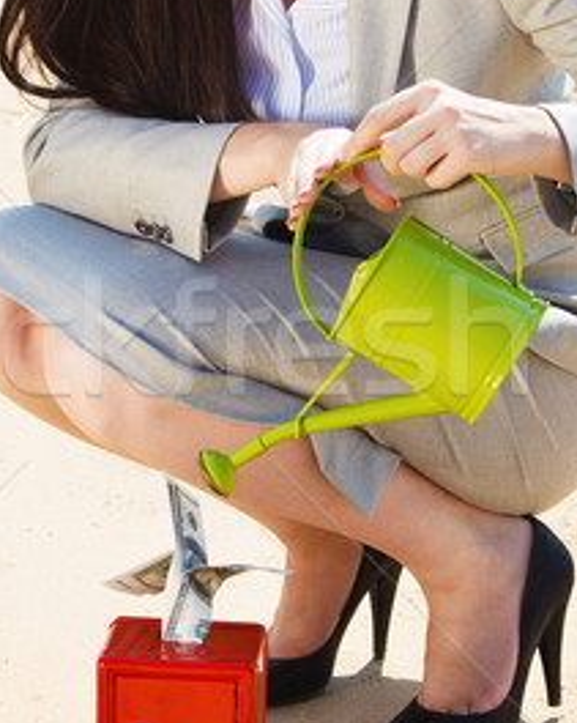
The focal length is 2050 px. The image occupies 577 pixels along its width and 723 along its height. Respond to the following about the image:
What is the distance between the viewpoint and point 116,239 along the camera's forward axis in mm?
2537

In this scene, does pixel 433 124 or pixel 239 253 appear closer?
pixel 433 124

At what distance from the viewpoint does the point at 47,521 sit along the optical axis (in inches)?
125

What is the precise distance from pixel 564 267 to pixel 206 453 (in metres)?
0.54

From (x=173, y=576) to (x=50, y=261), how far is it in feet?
1.40

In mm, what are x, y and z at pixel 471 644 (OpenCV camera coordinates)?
(220, 340, 2490)

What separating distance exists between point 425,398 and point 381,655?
0.71 meters

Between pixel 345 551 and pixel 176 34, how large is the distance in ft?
2.31

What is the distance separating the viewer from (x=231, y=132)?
2432 mm

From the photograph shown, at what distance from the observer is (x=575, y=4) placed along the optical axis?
2306mm

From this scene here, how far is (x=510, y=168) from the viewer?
2.09 m

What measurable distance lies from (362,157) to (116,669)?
622 millimetres

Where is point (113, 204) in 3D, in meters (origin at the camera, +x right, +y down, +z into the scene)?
(-0.22, -0.19, 2.53)

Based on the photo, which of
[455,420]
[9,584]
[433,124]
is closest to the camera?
[433,124]

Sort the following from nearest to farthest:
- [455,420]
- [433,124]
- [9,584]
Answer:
[433,124]
[455,420]
[9,584]

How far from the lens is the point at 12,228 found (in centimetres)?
254

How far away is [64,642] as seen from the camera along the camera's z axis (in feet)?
9.35

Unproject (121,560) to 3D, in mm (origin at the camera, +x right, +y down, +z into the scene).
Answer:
(-250, 298, 3072)

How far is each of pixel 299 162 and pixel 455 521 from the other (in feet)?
1.64

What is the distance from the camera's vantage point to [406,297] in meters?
2.18

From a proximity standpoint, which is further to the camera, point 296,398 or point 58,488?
point 58,488

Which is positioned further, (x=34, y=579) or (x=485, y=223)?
(x=34, y=579)

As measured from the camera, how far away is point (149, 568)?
242 centimetres
